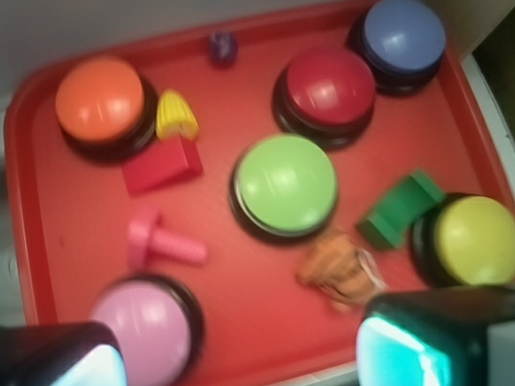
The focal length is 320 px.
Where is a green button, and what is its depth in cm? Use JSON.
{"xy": [285, 177], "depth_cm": 22.4}
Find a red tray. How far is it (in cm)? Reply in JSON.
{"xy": [274, 331], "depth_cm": 24.1}
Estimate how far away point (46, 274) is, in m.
0.243
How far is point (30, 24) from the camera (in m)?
0.223
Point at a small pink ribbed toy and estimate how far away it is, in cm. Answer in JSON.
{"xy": [149, 240], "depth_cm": 22.0}
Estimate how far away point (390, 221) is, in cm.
24.1
